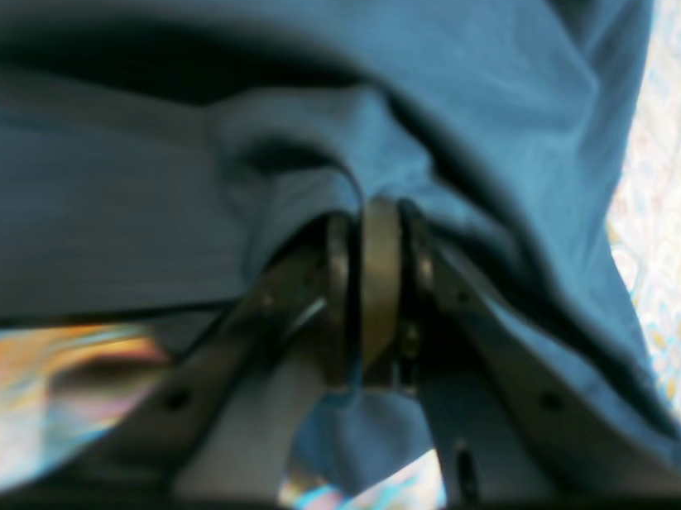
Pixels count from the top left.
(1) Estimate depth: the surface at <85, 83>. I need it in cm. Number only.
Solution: 15.7
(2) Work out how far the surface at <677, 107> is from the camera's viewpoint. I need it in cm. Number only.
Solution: 35.4
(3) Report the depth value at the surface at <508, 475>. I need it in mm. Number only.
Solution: 61
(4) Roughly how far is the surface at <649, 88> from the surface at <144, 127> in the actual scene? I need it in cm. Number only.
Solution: 37.2
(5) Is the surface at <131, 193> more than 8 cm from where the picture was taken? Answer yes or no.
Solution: Yes.
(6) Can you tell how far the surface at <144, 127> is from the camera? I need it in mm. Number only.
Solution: 161
